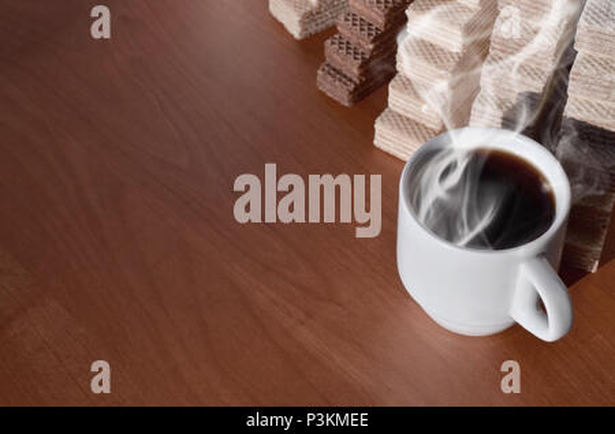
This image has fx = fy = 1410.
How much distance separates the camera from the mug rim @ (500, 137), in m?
0.697 metres.
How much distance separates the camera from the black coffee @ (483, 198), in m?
0.689 metres.
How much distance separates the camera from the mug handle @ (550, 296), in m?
0.639 metres.
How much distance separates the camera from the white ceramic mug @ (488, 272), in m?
0.653 metres.
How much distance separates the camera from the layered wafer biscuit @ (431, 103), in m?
0.754 metres.
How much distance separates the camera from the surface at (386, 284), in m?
0.730 metres.
